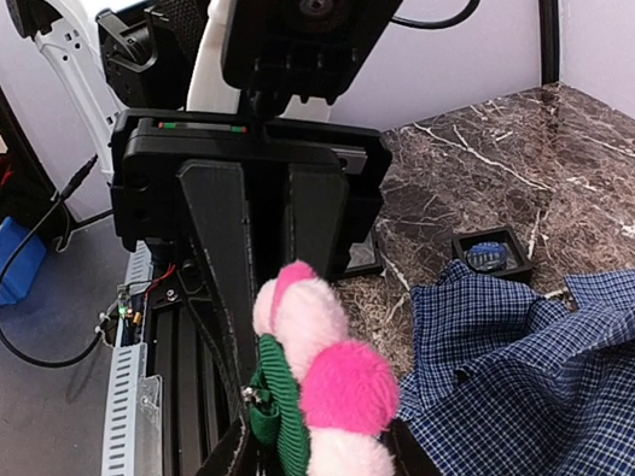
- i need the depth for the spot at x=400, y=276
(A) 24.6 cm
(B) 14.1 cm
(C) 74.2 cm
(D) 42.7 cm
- (D)
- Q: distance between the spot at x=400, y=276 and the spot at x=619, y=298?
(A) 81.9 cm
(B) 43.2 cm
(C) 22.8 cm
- (C)
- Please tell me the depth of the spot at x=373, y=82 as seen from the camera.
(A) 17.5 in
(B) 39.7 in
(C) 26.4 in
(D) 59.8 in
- (C)
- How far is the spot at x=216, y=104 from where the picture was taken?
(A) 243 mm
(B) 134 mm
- (B)
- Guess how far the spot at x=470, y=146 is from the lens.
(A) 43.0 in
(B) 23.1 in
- (B)
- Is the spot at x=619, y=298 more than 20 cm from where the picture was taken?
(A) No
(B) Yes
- (B)
